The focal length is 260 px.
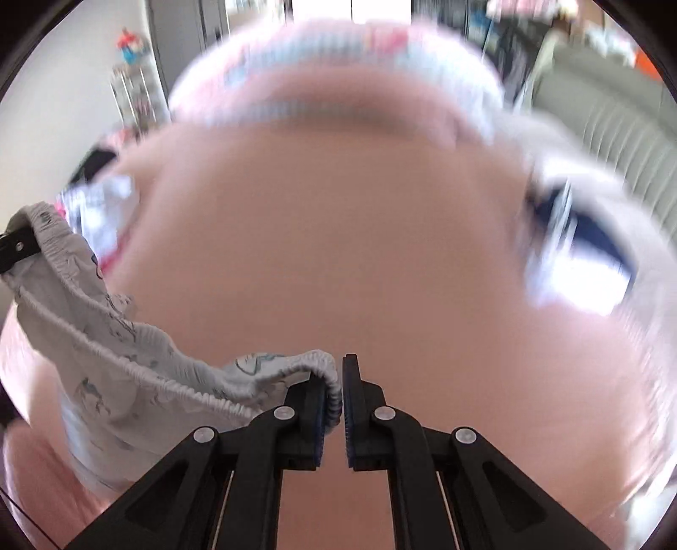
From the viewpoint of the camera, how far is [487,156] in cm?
51.0

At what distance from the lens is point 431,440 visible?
0.213ft

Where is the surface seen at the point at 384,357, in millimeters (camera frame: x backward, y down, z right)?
(-239, 61, 44)

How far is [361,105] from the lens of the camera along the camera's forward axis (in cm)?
53.6

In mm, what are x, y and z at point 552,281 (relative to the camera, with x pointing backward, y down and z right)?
(-252, -14, 275)

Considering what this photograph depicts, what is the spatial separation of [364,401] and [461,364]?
0.189 metres

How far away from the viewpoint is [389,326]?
259 mm

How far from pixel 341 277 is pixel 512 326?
0.682 ft

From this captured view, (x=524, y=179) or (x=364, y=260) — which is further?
(x=524, y=179)

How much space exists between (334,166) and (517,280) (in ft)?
1.208

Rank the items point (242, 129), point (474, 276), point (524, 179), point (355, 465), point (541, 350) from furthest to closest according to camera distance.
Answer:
point (242, 129)
point (524, 179)
point (474, 276)
point (541, 350)
point (355, 465)

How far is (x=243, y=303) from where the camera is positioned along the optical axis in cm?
28.0

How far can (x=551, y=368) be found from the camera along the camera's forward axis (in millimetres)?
213

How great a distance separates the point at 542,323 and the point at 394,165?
1.235 feet

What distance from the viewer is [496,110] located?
71.8cm

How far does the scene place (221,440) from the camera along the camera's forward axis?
0.064 meters

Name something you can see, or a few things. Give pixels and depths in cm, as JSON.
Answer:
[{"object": "pink bed", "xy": [339, 262], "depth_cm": 30.9}]

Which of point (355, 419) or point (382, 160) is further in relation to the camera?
point (382, 160)
